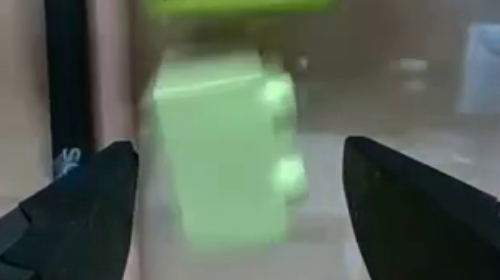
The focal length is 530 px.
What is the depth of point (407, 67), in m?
0.124
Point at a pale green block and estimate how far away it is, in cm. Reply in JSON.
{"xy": [225, 165], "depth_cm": 10.4}
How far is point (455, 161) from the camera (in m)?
0.131
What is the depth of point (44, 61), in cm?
12.4
